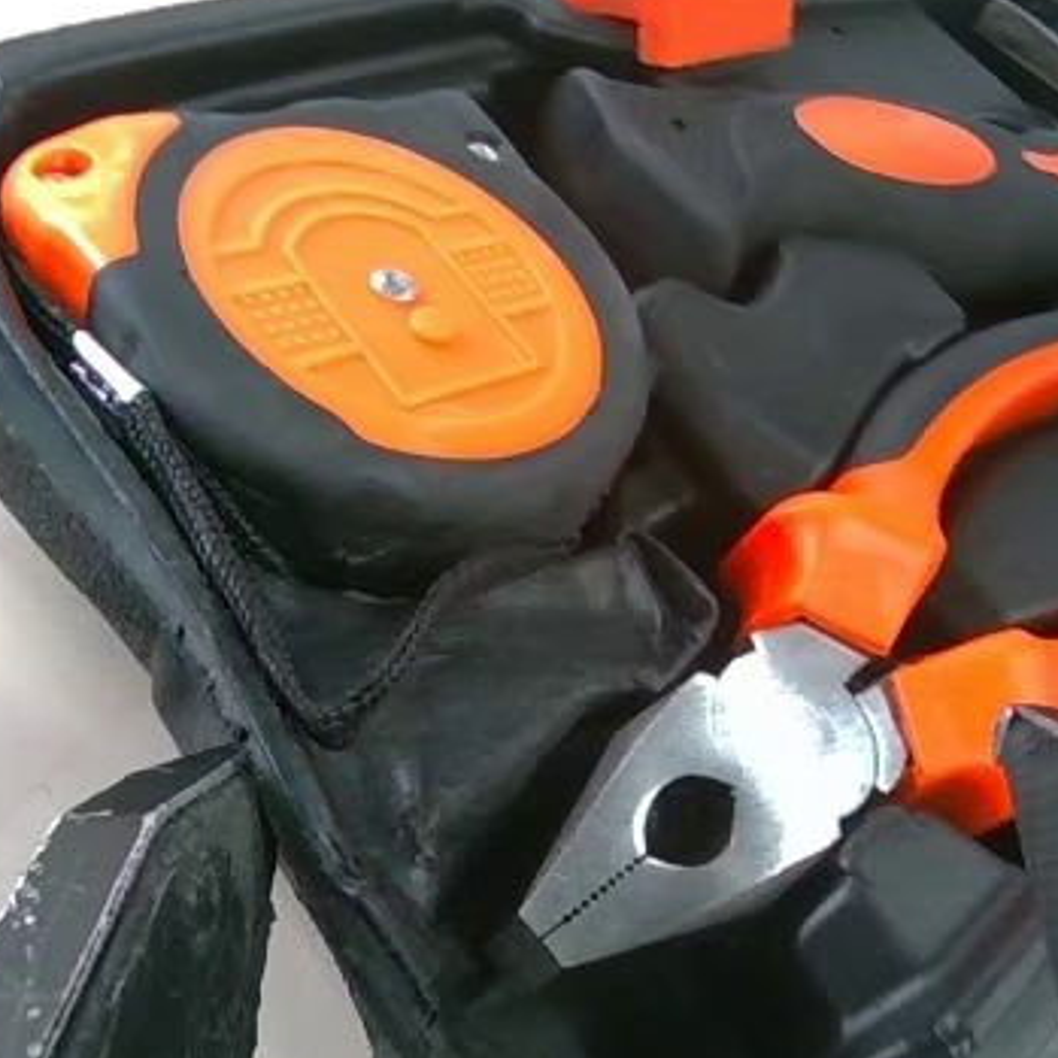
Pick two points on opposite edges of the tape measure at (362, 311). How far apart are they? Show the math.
Actual size: about 6.2 cm
Endpoints: (185, 112), (564, 538)
Apparent size = sqrt((564 - 185)^2 + (538 - 112)^2) = 570 px
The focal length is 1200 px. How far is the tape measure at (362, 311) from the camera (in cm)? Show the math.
Distance from the camera = focal length * actual size / apparent size = 1200 * 6.2 / 570 = 13.1 cm
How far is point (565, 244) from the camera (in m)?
0.143
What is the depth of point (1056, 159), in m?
0.205
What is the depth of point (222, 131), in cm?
12.8
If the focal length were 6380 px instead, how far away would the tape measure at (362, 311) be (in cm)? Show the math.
Distance from the camera = focal length * actual size / apparent size = 6380 * 6.2 / 570 = 69.4 cm
